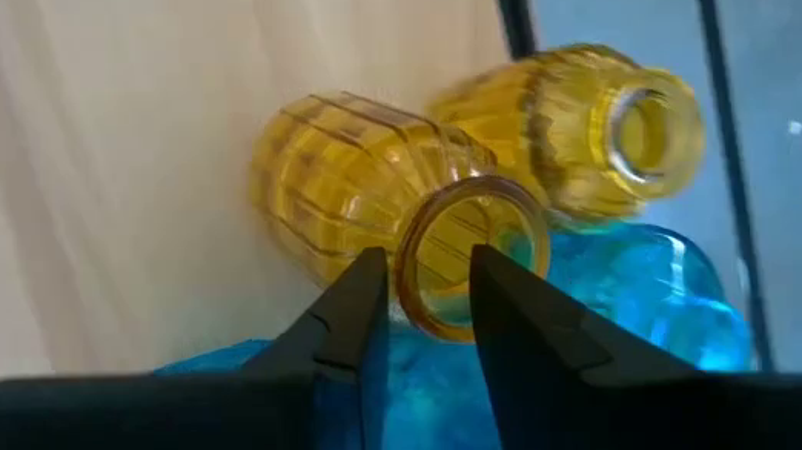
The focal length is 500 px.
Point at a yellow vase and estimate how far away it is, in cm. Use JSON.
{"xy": [584, 120], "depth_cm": 13.9}
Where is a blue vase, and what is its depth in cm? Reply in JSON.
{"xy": [632, 269], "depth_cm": 15.3}
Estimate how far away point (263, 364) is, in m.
0.061
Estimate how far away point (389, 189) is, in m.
0.118
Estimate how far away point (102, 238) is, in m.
0.180
